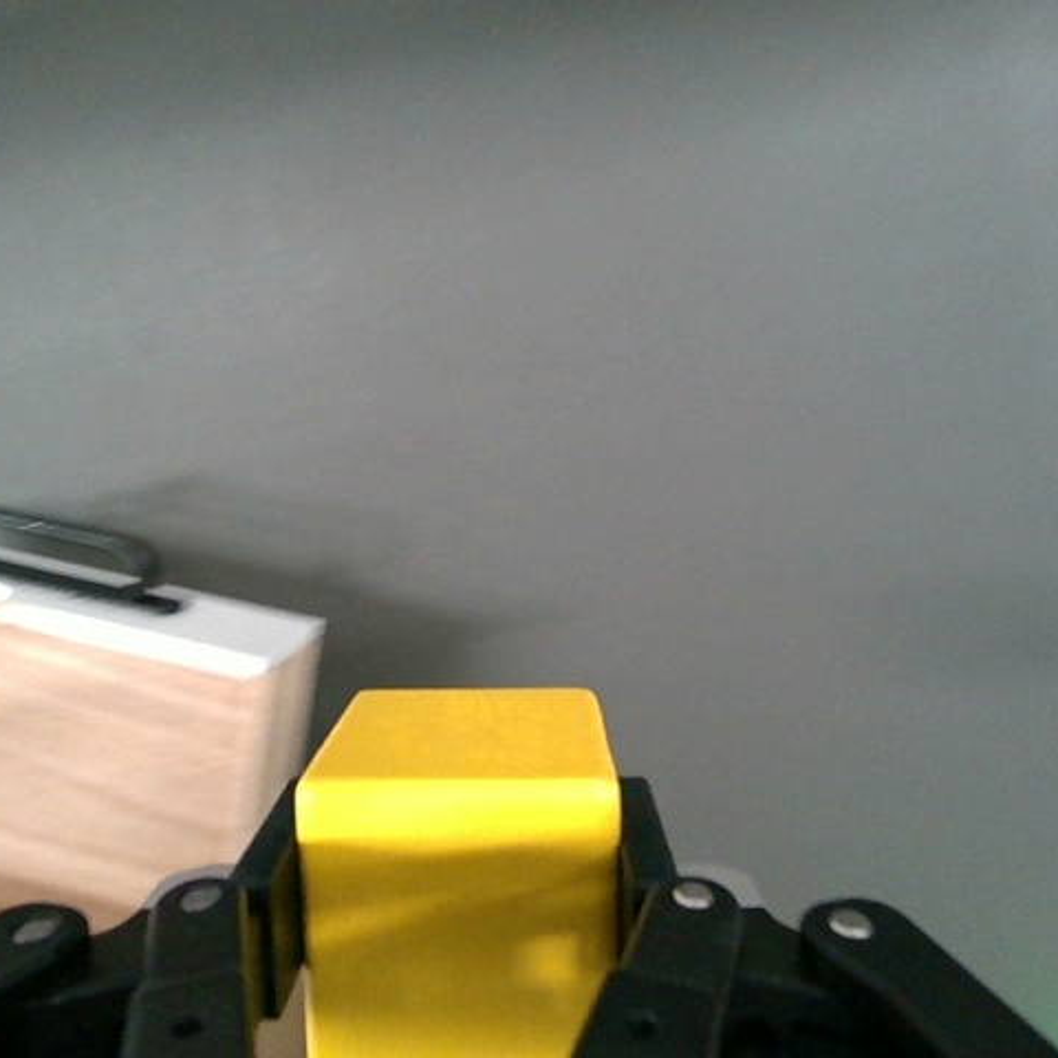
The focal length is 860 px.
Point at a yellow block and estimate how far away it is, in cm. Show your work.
Position in the image: (459, 814)
Opposite edges: (303, 873), (616, 873)
Apparent size = 616 - 303 = 313 px
Actual size ≈ 4.9 cm
Distance from the camera = focal length × actual size / apparent size = 860 × 4.9 / 313 = 13.5 cm
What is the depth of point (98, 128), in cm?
52.9
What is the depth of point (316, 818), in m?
0.131
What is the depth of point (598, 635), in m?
0.566
